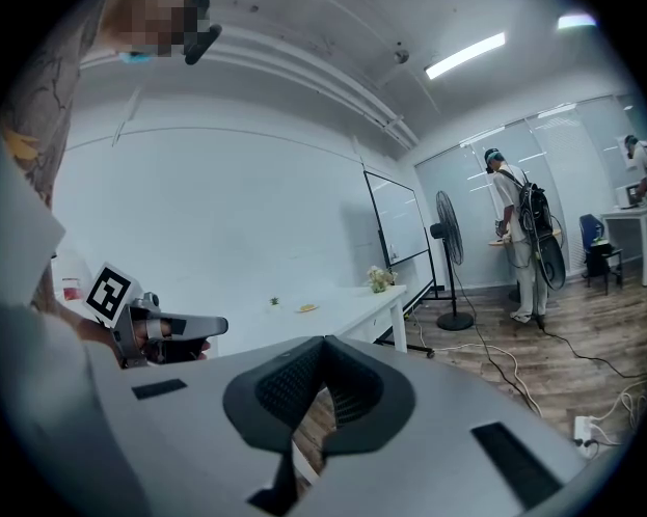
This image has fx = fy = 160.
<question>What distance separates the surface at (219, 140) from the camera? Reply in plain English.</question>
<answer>Approximately 0.91 meters.</answer>
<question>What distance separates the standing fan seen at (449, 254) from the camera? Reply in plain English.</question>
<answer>Approximately 1.49 meters.</answer>
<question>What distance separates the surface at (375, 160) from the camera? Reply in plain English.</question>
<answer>Approximately 2.31 meters.</answer>
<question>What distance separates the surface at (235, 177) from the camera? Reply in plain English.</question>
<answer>Approximately 0.96 meters.</answer>
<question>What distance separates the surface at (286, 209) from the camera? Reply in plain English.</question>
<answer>Approximately 1.17 meters.</answer>
